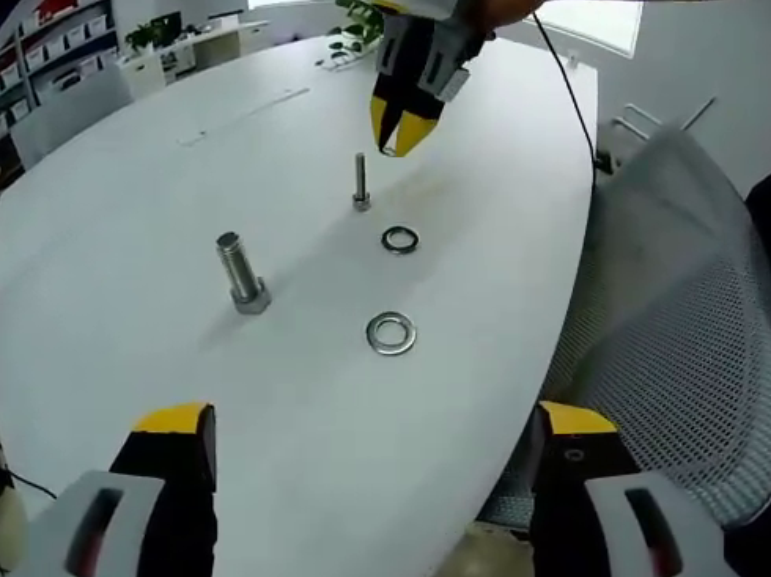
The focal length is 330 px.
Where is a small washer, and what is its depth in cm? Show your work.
Position in the image: (386, 319)
Edges: (367, 334), (416, 334)
Span in the image = 416 - 367 = 49 px
Actual span ~ 3.6 cm
Depth = focal length * actual span / span in the image = 330 * 3.6 / 49 = 24.2 cm
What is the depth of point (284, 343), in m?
0.234
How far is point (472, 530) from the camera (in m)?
0.142
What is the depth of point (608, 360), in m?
0.193
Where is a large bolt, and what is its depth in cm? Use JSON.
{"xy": [249, 293], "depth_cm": 24.3}
